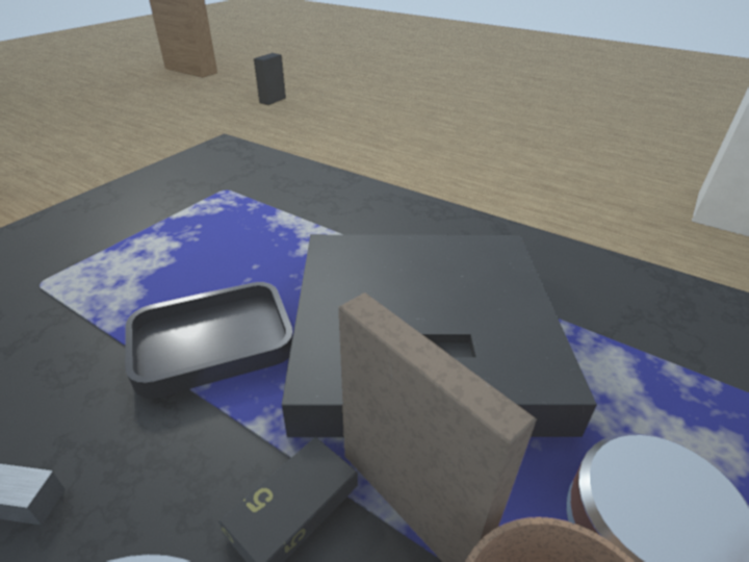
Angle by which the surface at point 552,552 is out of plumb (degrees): 1°
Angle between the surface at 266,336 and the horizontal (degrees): 0°
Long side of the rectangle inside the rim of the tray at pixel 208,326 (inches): 4.2 inches
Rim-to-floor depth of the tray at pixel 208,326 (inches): 0.5 inches
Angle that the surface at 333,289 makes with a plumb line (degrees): 90°
